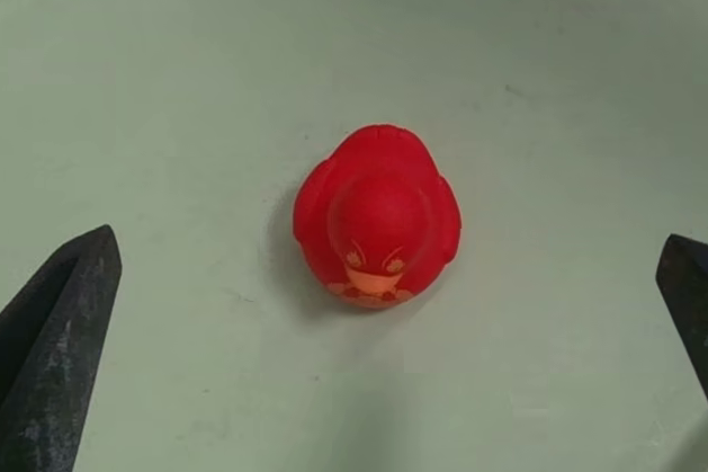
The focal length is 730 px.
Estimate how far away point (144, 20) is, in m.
0.243
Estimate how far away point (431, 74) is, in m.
0.237
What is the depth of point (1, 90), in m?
0.233
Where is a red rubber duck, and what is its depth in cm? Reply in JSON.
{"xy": [377, 215], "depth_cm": 17.4}
